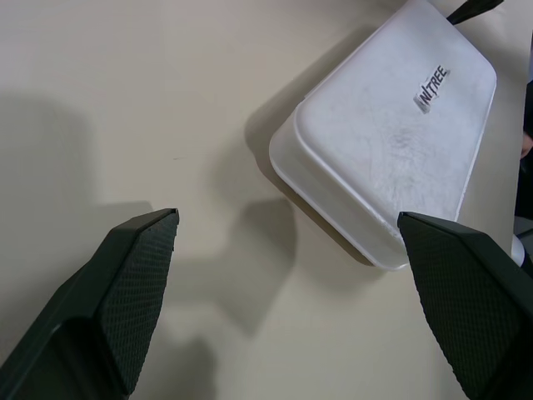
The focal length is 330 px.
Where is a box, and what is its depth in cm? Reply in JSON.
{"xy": [392, 138], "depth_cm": 13.9}
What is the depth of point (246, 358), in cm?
11.1
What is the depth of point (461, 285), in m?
0.07
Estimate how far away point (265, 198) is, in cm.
13.9
